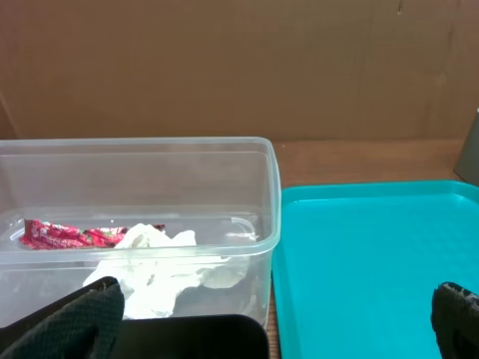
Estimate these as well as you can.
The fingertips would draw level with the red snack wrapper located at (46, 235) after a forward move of 18.1 cm.
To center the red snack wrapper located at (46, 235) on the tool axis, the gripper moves 22.3 cm to the left and 11.1 cm down.
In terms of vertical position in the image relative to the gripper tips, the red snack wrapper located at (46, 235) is further up.
